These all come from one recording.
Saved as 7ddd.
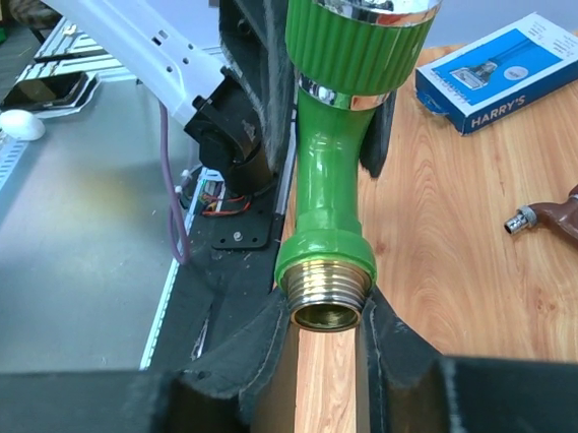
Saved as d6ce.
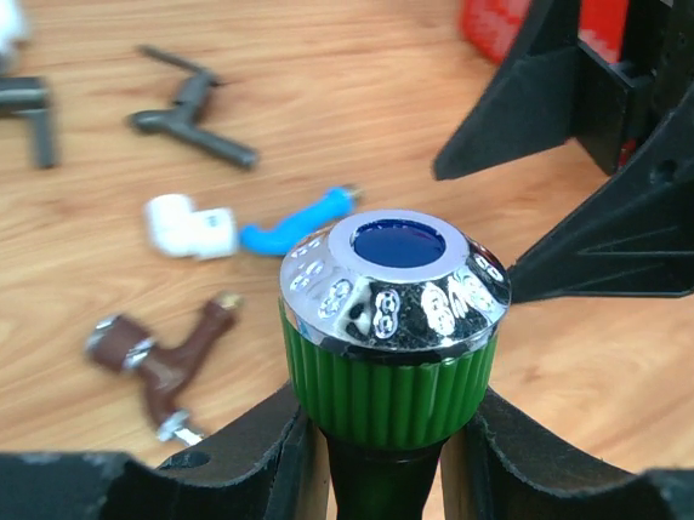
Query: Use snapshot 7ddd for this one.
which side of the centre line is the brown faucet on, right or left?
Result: right
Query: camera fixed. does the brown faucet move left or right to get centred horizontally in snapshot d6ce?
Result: right
